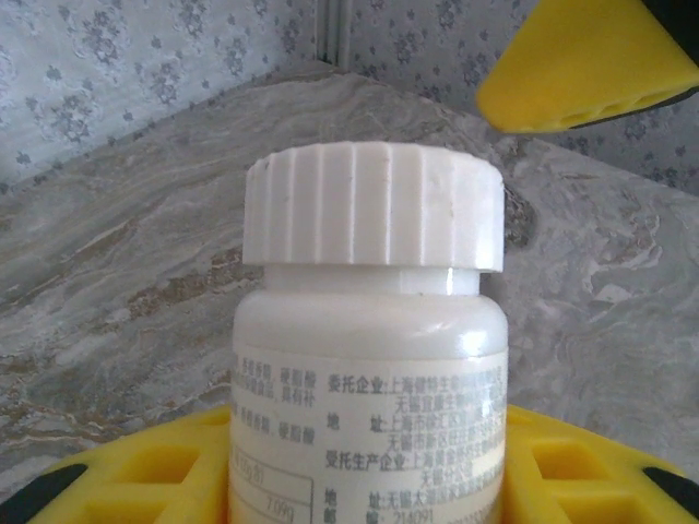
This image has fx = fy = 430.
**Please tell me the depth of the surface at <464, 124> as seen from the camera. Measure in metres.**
Somewhere near 0.565 m.

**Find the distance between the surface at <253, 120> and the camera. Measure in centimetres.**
Estimated at 52.9 cm.

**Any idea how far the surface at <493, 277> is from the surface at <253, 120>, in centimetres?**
It's about 34.7 cm.

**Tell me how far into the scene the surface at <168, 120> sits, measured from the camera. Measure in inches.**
The surface at <168, 120> sits about 20.2 in away.

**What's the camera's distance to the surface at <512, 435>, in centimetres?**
Around 6.9 cm.

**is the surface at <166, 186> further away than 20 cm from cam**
Yes

